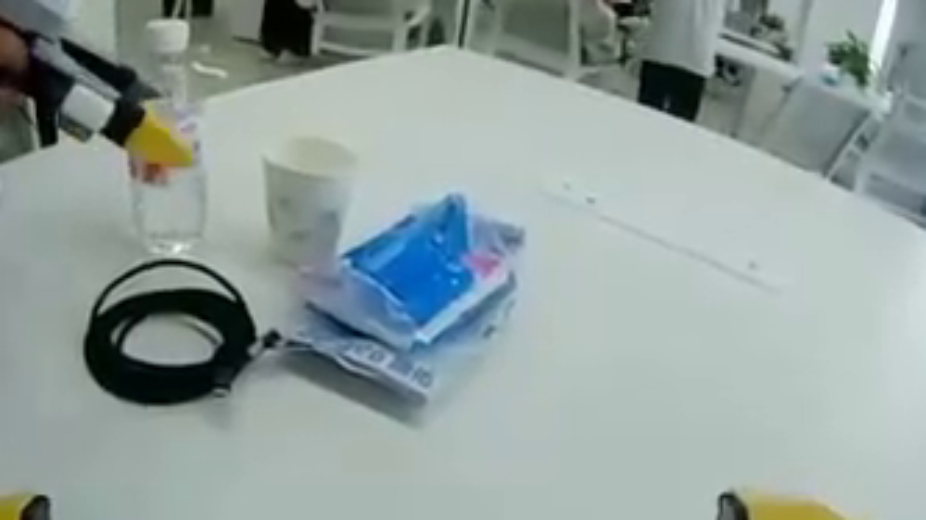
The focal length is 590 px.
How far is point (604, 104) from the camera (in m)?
1.018
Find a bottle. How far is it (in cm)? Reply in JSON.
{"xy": [165, 182], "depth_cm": 38.9}
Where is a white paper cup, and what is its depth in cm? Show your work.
Position in the image: (307, 198)
Edge pixels: (265, 202), (348, 202)
Apparent span = 348 - 265 = 83 px
Actual span ≈ 6.2 cm
Distance = focal length * actual span / apparent span = 590 * 6.2 / 83 = 44.1 cm
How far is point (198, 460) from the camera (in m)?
0.282
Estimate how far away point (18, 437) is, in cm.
26.7
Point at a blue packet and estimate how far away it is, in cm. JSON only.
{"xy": [424, 285], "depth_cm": 38.3}
